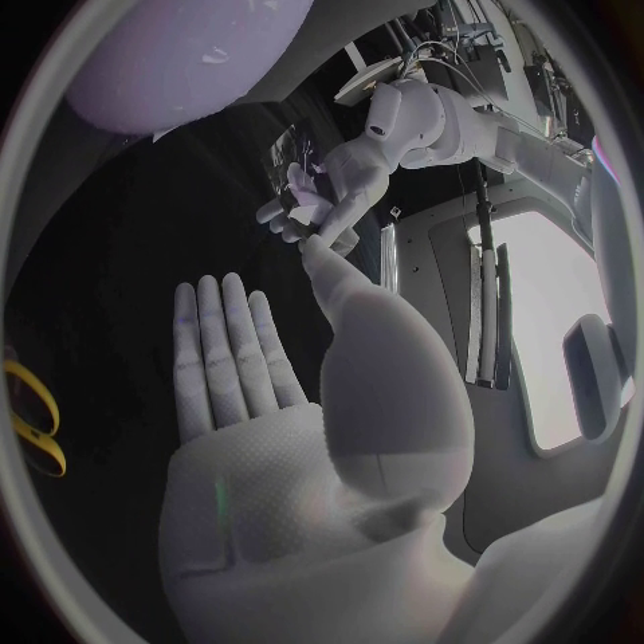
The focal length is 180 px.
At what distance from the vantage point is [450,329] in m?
1.36

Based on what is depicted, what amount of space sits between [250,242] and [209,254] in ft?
0.66

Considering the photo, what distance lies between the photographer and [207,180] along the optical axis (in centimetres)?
55.0

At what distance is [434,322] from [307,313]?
125.9cm

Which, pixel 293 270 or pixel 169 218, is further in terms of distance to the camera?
pixel 293 270

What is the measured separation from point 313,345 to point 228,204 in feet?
2.32

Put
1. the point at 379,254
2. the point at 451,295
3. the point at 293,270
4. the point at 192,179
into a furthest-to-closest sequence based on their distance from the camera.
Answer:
the point at 379,254 > the point at 451,295 > the point at 293,270 > the point at 192,179

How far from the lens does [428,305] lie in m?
1.62

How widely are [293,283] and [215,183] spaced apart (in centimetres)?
53.6

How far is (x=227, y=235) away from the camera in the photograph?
2.033 feet

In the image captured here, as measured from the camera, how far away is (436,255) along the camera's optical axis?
1.84m

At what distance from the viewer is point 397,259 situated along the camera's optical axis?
2.25 m

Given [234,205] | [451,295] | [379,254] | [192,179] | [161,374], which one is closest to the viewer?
[161,374]

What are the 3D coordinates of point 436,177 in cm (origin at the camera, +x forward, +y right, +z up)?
(202.9, 180.0, 173.2)

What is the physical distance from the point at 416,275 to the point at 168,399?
228.7cm

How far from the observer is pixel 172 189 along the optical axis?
17.16 inches

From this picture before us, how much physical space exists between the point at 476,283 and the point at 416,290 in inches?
59.30

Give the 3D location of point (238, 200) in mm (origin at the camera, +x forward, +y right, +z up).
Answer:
(674, -343, 422)

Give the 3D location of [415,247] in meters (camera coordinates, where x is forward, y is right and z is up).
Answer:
(2.139, 1.321, 0.796)

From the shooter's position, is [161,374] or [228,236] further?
[228,236]

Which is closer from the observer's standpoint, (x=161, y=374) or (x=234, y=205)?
(x=161, y=374)

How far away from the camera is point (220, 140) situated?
601mm

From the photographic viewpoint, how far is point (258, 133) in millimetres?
806
